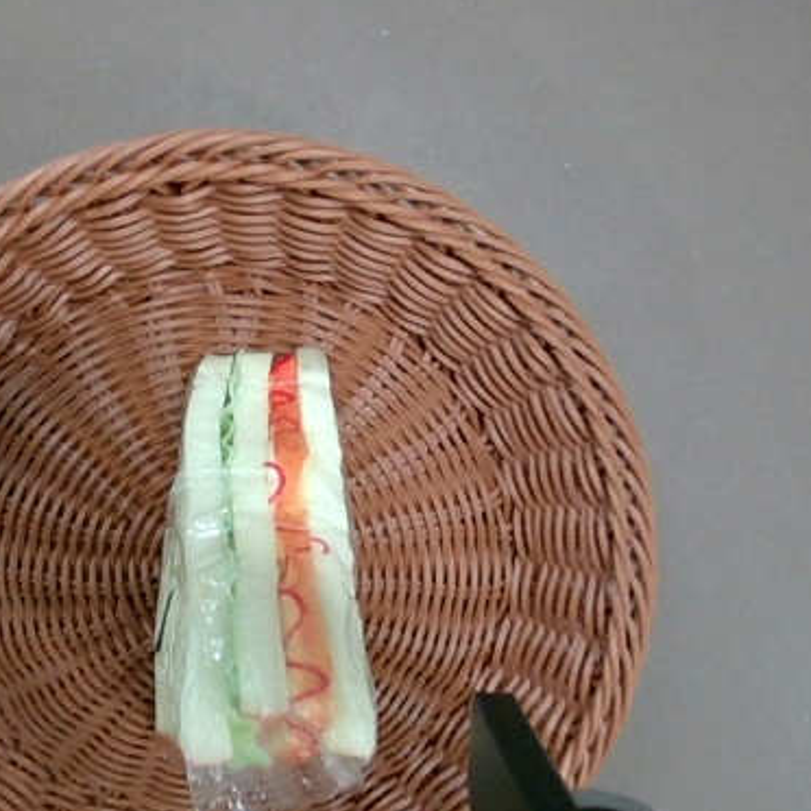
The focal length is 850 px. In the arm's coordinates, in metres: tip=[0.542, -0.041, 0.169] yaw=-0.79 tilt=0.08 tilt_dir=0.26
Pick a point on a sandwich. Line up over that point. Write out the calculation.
Sandwich: pixel (260, 578)
Where the gripper would land: (235, 603)
Gap right in the image ~ 0.007 m
Gap up in the image ~ 0.004 m
Image right, in the arm's axes = (cos(yaw), sin(yaw)) = (cos(-0.79), sin(-0.79)) = (0.704, -0.710)
Image up, in the arm's axes = (-sin(yaw), cos(yaw)) = (0.710, 0.704)
Move = gap right * image right + gap up * image up = 0.007 * (0.704, -0.710) + 0.004 * (0.710, 0.704) = (0.008, -0.002) m
New position = tip + move = (0.542, -0.041) + (0.008, -0.002) = (0.550, -0.043) m
Distance to move = sqrt(0.008**2 + (-0.002)**2) = 0.008 m
Lined up before moving (within 0.02 m)? 0.008 < 0.02, so yes
